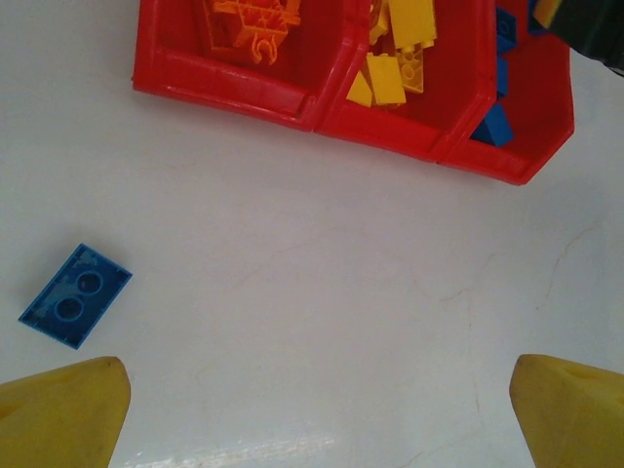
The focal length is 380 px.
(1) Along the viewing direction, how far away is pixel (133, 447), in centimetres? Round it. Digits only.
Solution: 23
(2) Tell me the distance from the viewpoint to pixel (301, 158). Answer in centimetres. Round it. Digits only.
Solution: 30
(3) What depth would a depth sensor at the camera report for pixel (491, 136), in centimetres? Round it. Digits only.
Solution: 36
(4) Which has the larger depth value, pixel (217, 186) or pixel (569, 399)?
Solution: pixel (217, 186)
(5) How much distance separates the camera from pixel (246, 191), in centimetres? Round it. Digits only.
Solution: 28
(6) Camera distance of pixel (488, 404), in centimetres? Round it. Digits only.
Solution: 37
